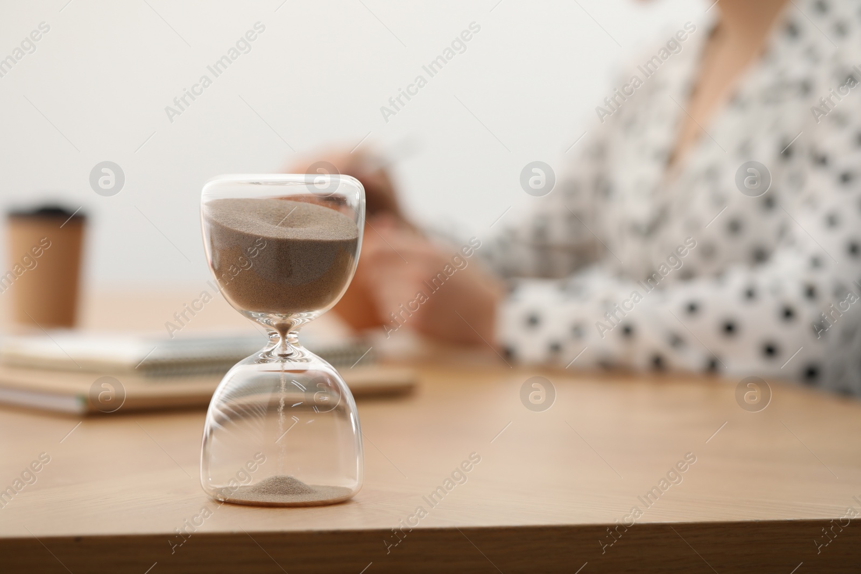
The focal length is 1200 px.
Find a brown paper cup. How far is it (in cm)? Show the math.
Position in the image: (43, 267)
Endpoints: (41, 327), (47, 207)
Apparent size = √((47 − 41)² + (327 − 207)²) = 120 px
Physical size ≈ 9.3 cm
Depth = focal length × physical size / apparent size = 1200 × 9.3 / 120 = 93.0 cm
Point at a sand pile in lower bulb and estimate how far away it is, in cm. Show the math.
Position in the image: (288, 493)
Endpoints: (231, 495), (351, 493)
Apparent size = √((351 − 231)² + (495 − 493)²) = 120 px
Physical size ≈ 4.7 cm
Depth = focal length × physical size / apparent size = 1200 × 4.7 / 120 = 47.0 cm
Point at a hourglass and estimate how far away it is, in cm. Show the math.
Position in the image: (283, 380)
Endpoints: (281, 174), (281, 504)
Apparent size = 504 − 174 = 330 px
Physical size ≈ 13.0 cm
Depth = focal length × physical size / apparent size = 1200 × 13.0 / 330 = 47.3 cm
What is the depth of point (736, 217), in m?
0.943
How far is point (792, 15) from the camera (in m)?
0.972
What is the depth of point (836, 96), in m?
0.900
